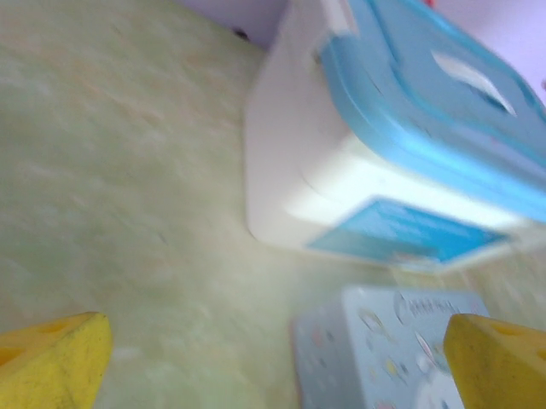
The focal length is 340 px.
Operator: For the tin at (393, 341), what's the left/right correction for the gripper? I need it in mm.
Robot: right: 81 millimetres
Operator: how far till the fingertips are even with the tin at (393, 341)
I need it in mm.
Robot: 89 millimetres
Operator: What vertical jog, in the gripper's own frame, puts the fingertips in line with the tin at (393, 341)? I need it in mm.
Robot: down: 125 millimetres
